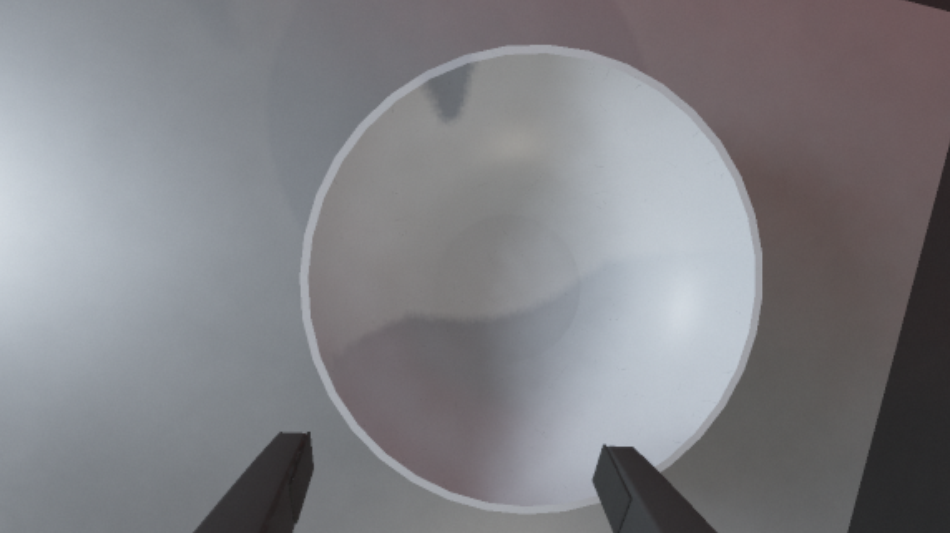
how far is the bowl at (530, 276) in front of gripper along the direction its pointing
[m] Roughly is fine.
0.11 m from the fingertips.

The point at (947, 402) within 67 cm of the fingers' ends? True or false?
true

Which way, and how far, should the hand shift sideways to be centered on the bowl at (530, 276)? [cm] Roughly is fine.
4 cm right.

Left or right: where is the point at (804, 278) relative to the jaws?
Easy: right.

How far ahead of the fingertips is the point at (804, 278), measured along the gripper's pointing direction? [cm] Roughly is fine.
Looks like 12 cm.

